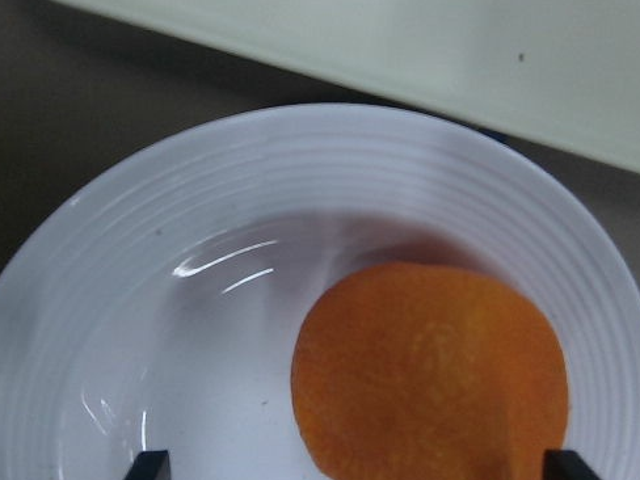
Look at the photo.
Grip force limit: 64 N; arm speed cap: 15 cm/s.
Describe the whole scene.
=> A white plate with concentric ridges on its rim holds a round orange item, off to the right. The plate rests on a dark surface, and the edge of another pale object crosses the top of the view. Two dark tips, likely the gripper's fingers, show at the bottom edge.
What's the depth of the point at 79,327 in this frame (cm)? Round it.
=> 17 centimeters
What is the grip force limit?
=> The grip force limit is 64 N.
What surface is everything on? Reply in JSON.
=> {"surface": "dark, plain surface"}
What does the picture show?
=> A round, flat-looking orange item sits on a white plate with a ridged rim, seen from close above.
How far is the spot at 521,299 from where the picture was taken (cm)? Round it.
=> 18 centimeters
